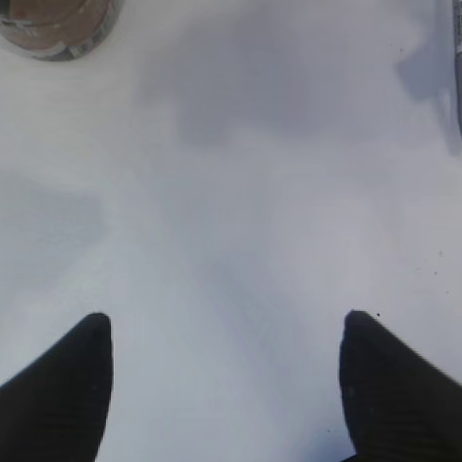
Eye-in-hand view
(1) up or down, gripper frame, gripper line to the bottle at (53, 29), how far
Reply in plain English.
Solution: Offset is 7 cm up.
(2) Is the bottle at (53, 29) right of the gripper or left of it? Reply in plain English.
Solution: From what I can see, left.
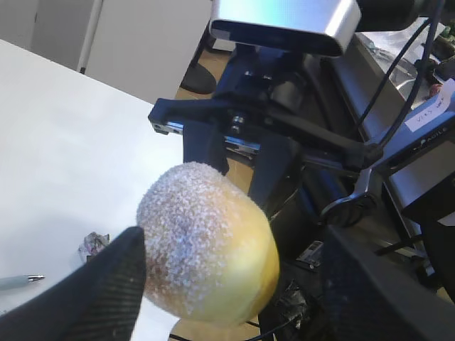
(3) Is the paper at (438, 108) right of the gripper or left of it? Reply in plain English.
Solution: From what I can see, right.
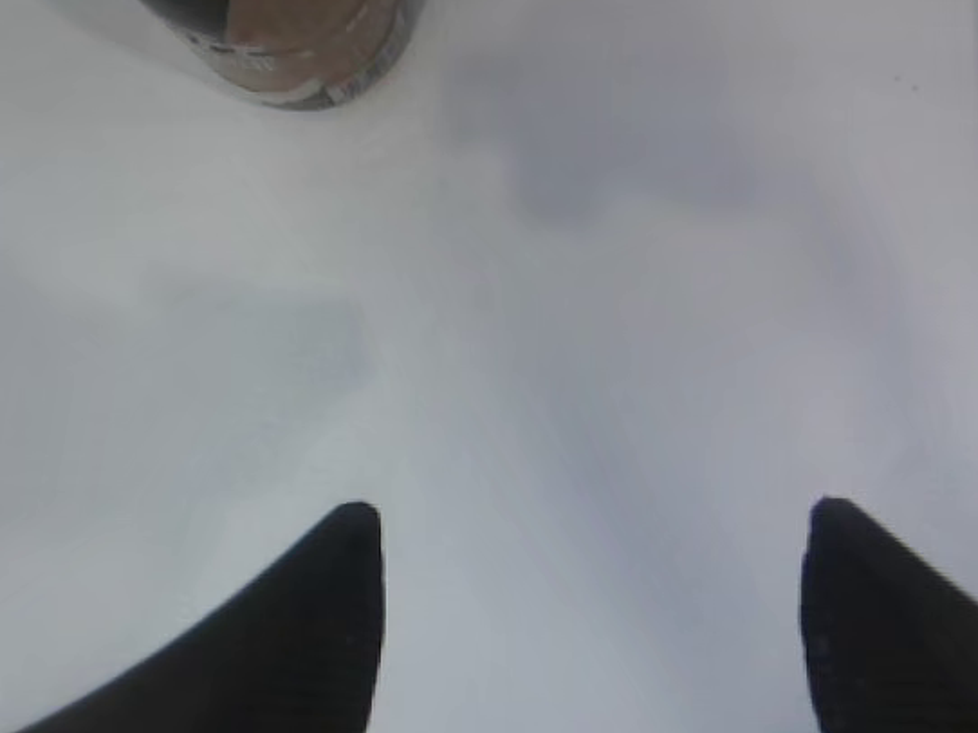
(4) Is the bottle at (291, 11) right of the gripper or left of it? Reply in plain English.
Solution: From what I can see, left.
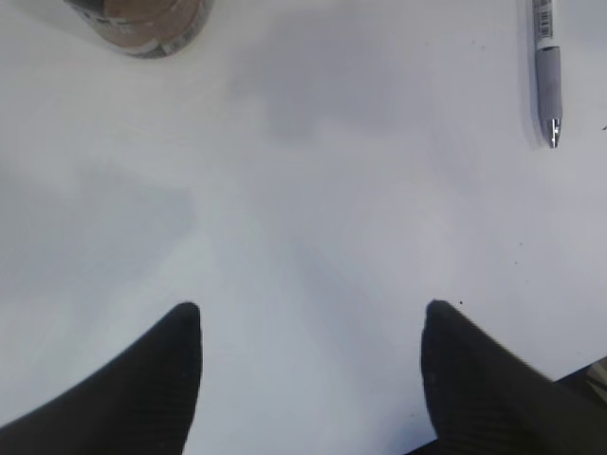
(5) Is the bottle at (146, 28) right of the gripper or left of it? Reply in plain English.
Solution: From what I can see, left.
